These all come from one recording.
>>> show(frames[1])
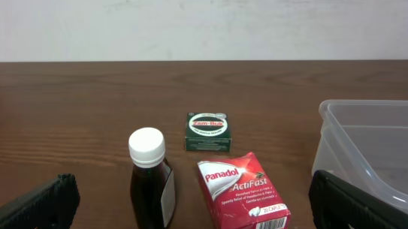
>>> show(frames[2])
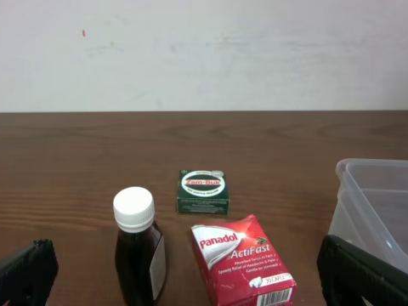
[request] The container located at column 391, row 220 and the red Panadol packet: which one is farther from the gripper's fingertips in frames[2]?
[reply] container
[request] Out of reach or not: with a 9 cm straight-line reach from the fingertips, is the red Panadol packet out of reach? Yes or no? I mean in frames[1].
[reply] Yes.
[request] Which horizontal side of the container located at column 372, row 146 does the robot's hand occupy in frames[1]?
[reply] left
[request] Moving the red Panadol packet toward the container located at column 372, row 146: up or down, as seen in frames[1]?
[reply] up
